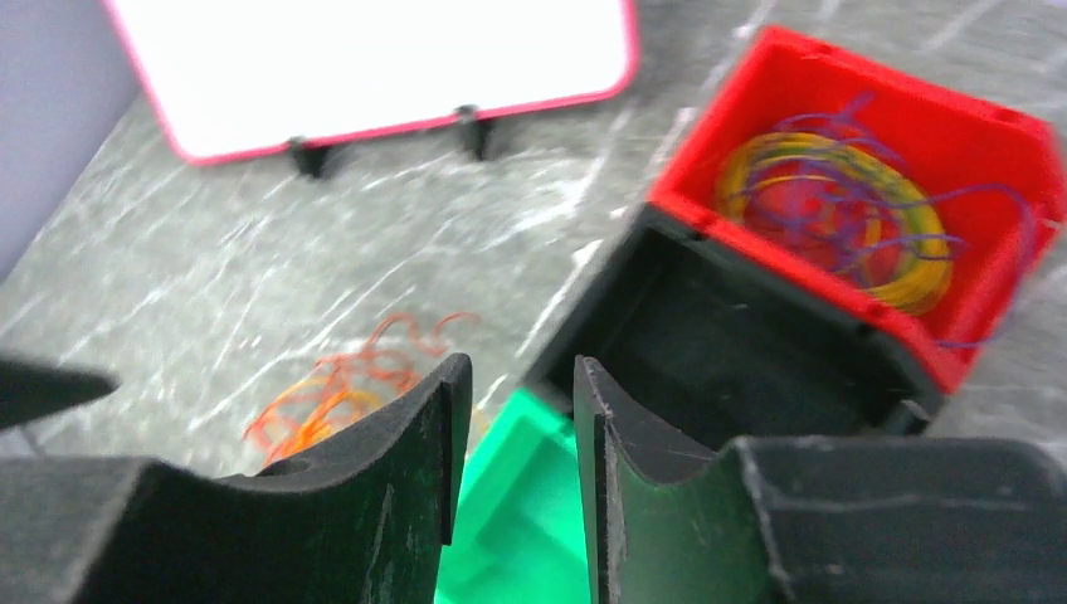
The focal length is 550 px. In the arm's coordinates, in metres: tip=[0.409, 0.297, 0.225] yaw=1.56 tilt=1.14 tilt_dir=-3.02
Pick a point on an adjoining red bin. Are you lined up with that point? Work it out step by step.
Adjoining red bin: pixel (965, 141)
Spot straight below the gripper: (629, 409)
Error right in the image: about 0.185 m
Error up in the image: about 0.129 m
Image right, in the arm's axes = (cos(yaw), sin(yaw)) = (cos(1.56), sin(1.56)) = (0.011, 1.000)
Image up, in the arm's axes = (-sin(yaw), cos(yaw)) = (-1.000, 0.011)
Move = error right * image right + error up * image up = 0.185 * (0.011, 1.000) + 0.129 * (-1.000, 0.011) = (-0.127, 0.186) m
Target = tip + move = (0.409, 0.297) + (-0.127, 0.186) = (0.282, 0.483) m
Distance to move = sqrt((-0.127)^2 + 0.186^2) = 0.225 m
Lined up (within 0.02 m)? 0.225 >= 0.02, so no
